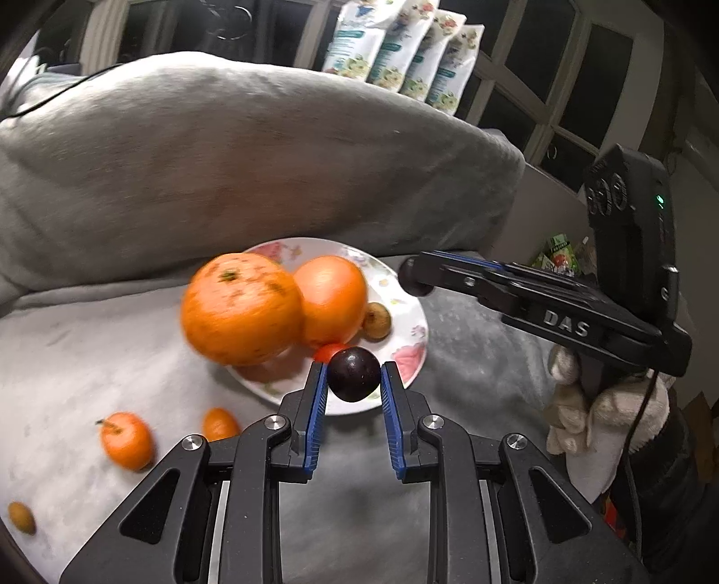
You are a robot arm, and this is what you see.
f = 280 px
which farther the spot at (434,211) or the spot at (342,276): the spot at (434,211)
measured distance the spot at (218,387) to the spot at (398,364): 13.5 centimetres
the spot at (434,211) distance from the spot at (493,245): 24.1 centimetres
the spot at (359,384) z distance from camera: 11.1 centimetres
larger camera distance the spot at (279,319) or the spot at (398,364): the spot at (398,364)
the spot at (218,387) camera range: 17.2 centimetres
